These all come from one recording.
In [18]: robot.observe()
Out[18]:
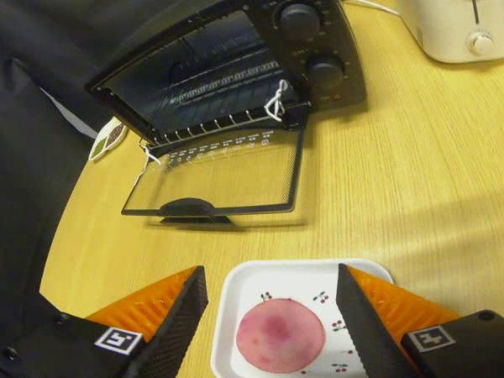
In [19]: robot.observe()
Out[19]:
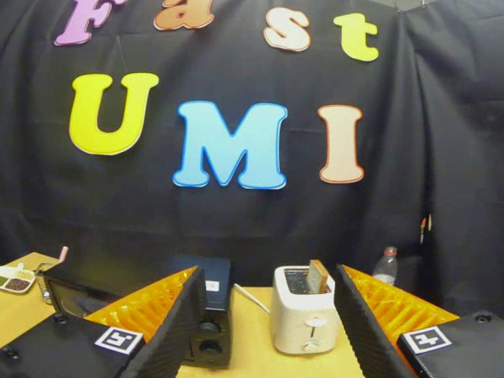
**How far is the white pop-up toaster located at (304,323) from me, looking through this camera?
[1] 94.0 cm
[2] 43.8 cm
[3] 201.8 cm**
[2] 43.8 cm

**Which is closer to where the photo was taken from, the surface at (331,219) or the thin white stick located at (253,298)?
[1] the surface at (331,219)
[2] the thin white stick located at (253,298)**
[2] the thin white stick located at (253,298)

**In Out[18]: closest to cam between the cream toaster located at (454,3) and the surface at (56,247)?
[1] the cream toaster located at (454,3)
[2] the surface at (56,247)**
[1] the cream toaster located at (454,3)

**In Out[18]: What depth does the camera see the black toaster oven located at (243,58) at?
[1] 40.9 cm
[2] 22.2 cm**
[1] 40.9 cm

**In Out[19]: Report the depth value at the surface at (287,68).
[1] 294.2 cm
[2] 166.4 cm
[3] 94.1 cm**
[3] 94.1 cm

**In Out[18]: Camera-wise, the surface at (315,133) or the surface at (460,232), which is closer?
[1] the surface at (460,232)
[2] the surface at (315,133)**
[1] the surface at (460,232)

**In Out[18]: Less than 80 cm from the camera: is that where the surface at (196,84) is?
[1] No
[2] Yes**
[2] Yes

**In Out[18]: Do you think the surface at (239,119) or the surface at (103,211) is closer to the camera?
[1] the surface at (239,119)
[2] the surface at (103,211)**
[1] the surface at (239,119)

